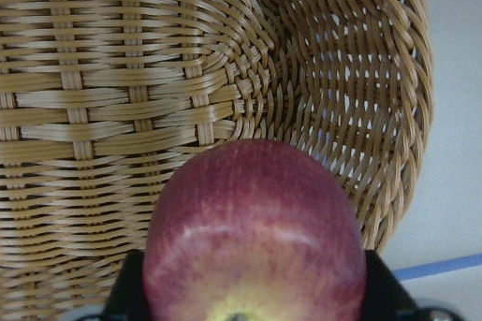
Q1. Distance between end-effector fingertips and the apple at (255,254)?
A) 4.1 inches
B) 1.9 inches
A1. B

